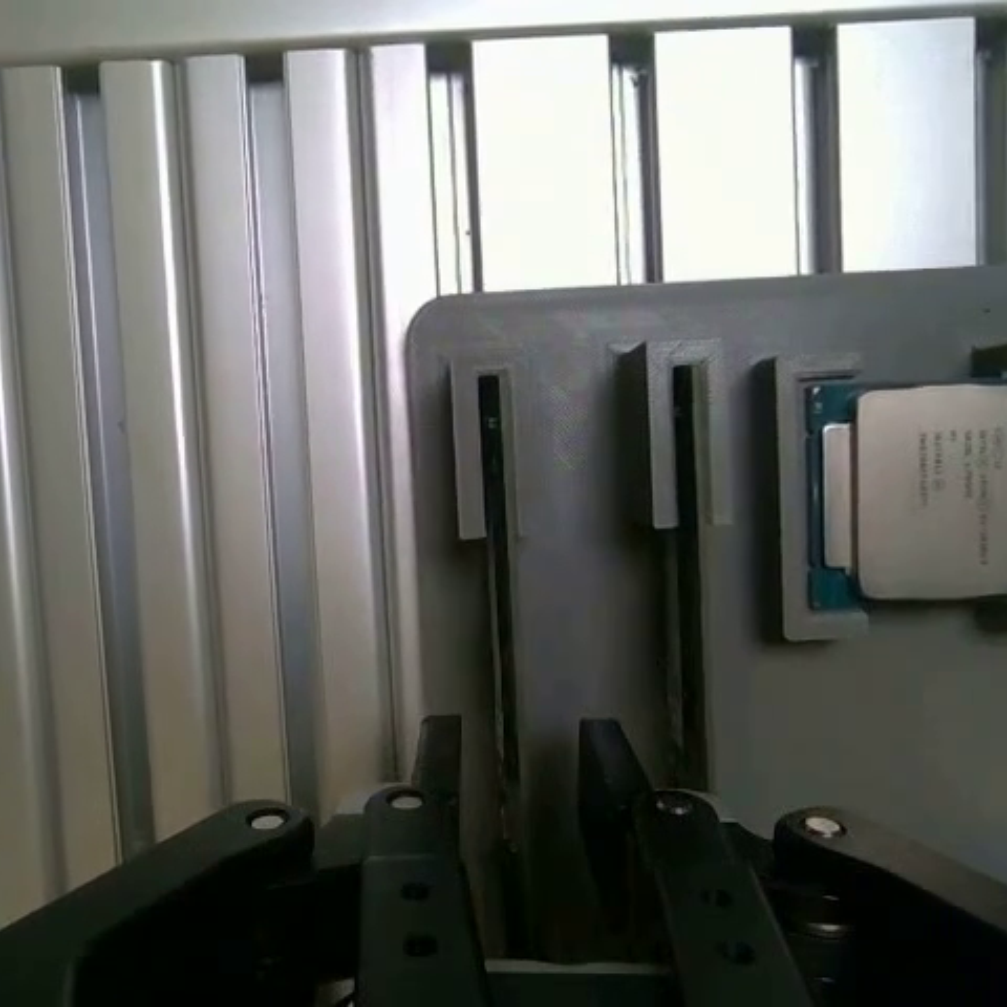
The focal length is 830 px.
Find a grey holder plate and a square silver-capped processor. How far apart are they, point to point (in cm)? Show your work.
Grey holder plate: pixel (963, 733), depth ≈ 17.9 cm
Square silver-capped processor: pixel (949, 456), depth ≈ 16.1 cm
Gap across the image ≈ 6.1 cm
Depth gap = 17.9 − 16.1 = 1.8 cm
Total distance = √(gap across the image² + depth gap²) = √(6.1² + 1.8²) = 6.4 cm
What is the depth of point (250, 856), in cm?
9.4
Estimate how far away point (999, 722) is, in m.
0.18
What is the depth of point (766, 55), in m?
0.18
